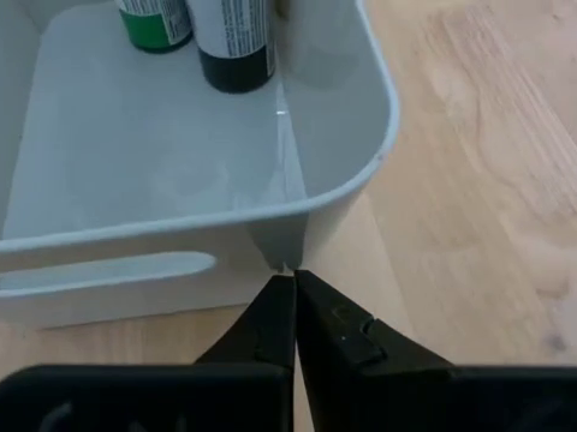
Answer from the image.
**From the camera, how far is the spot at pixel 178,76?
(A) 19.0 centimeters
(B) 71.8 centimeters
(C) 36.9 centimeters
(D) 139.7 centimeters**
(A)

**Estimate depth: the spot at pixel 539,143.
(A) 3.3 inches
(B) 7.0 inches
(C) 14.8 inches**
(B)

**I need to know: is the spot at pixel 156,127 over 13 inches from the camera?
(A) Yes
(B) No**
(B)

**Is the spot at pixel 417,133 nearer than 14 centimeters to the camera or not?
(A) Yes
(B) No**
(B)

